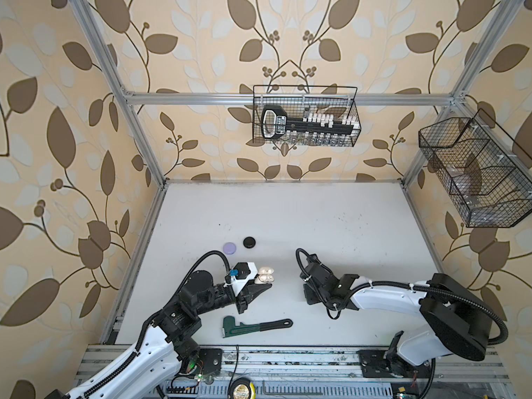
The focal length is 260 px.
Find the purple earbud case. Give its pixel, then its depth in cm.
(229, 248), 99.1 cm
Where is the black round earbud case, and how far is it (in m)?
(249, 242), 1.003 m
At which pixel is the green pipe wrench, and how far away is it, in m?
(229, 328), 0.801 m
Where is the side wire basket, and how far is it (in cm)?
(476, 164), 81.2 cm
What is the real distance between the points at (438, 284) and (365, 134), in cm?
74.5
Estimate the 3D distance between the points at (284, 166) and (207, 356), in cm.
81.0
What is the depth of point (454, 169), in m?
0.827
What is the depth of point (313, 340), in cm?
80.7
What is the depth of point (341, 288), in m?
0.649
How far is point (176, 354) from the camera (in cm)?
63.6
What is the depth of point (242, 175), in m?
1.238
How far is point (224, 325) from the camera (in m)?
0.806
